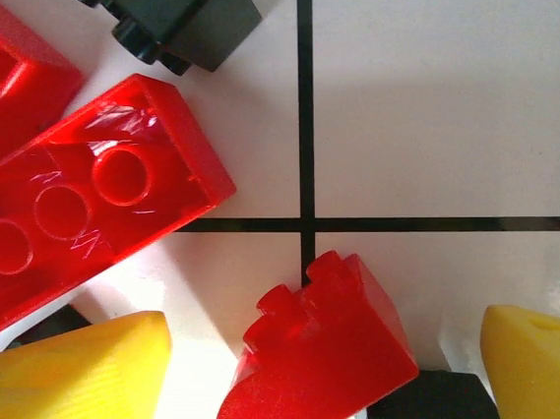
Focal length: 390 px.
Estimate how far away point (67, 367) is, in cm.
6.8
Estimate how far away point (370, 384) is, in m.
0.079
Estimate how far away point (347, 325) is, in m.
0.081
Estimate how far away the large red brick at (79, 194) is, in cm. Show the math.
Real size ≈ 3.1 cm
Endpoints: (42, 132), (119, 260)
Size in pixels = √((119 - 42)² + (260 - 132)²) = 149 px
Depth = focal length · real size / size in pixels = 390 · 3.1 / 149 = 8.1 cm
